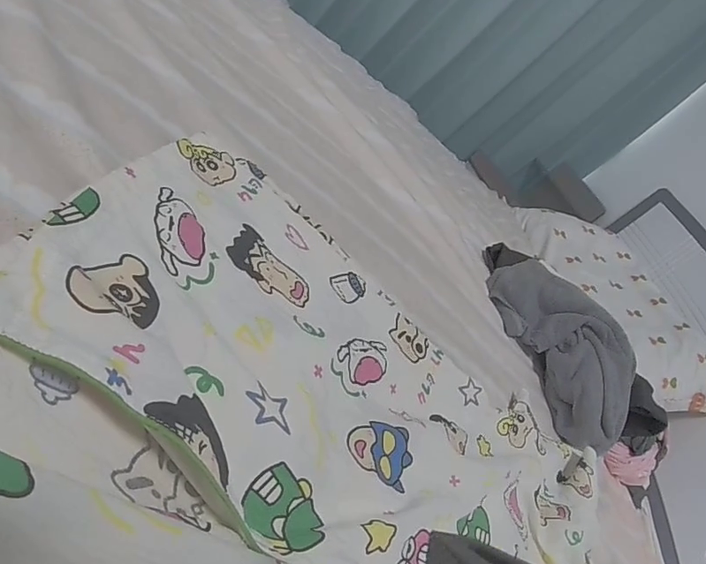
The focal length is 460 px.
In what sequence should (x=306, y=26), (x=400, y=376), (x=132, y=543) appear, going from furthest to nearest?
(x=306, y=26) → (x=400, y=376) → (x=132, y=543)

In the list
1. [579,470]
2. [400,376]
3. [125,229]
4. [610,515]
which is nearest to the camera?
[125,229]

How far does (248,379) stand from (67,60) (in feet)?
0.851

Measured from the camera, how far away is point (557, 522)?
15.23 inches

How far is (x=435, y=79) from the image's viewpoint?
1501mm

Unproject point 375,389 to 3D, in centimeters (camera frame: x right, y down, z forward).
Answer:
(1.6, 6.7, 29.2)

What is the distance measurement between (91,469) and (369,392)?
18.4 centimetres

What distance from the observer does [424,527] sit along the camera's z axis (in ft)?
0.831

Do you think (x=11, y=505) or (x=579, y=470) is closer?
(x=11, y=505)

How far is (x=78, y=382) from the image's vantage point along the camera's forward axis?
0.144 metres

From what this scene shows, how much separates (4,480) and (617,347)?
28.38 inches

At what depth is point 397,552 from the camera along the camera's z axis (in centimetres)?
22.2

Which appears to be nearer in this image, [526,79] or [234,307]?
[234,307]

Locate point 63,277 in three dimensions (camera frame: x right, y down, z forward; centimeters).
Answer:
(-11.5, -0.3, 15.9)

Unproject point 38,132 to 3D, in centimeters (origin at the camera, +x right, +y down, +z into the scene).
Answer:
(-16.6, -8.7, 20.5)

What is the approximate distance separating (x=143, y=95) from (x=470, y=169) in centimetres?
155.7

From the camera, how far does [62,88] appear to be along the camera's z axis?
0.239 metres

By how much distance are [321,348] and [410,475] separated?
0.313ft

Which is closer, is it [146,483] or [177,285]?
[146,483]

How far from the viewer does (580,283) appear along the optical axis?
1099 mm

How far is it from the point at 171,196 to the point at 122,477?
167 millimetres

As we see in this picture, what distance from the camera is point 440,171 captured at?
3.153 feet

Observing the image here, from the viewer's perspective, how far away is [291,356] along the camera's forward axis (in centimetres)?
24.4
